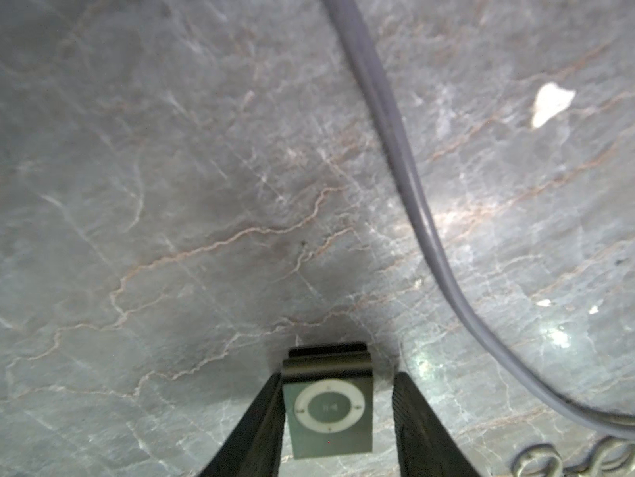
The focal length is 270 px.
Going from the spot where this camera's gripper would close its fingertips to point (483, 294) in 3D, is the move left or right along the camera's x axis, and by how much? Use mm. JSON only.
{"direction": "right", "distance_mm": 41}

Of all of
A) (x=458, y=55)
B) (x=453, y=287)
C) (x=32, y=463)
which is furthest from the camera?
(x=32, y=463)

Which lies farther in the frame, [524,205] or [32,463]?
[32,463]

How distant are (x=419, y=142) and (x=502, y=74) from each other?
20 mm

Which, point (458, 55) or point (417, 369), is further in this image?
point (417, 369)

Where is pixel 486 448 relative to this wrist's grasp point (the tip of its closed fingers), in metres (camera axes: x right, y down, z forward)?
(0.062, 0.031, 0.009)

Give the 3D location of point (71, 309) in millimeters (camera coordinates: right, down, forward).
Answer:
(-67, 18, 77)

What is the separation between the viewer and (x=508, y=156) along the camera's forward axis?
2.30 inches

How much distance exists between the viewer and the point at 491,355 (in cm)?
8.3

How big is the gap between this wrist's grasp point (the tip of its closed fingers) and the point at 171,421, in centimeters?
5.8

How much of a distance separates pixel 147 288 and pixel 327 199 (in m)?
0.053

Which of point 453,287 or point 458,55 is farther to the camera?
point 453,287

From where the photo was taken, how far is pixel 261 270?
0.234 feet

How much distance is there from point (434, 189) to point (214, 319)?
0.067m

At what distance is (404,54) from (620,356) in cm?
11.7

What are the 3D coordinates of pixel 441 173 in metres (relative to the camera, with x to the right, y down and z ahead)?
(0.029, -0.014, 0.060)

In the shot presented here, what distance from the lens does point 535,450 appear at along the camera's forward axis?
0.345ft

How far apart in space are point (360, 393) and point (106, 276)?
0.074 metres

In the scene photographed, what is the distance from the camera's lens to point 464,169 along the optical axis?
0.060 metres

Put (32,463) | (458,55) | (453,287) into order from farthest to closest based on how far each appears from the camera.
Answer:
(32,463), (453,287), (458,55)

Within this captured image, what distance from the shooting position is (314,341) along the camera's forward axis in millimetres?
80

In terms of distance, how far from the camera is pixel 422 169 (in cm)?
6.0

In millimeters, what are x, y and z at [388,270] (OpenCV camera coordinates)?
(19, 8, 71)

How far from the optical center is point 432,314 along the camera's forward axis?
76 mm

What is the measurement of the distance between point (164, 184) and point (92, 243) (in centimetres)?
2.5

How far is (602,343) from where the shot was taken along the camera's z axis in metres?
0.081

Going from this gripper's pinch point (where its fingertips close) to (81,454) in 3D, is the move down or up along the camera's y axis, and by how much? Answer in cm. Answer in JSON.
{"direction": "down", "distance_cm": 2.4}
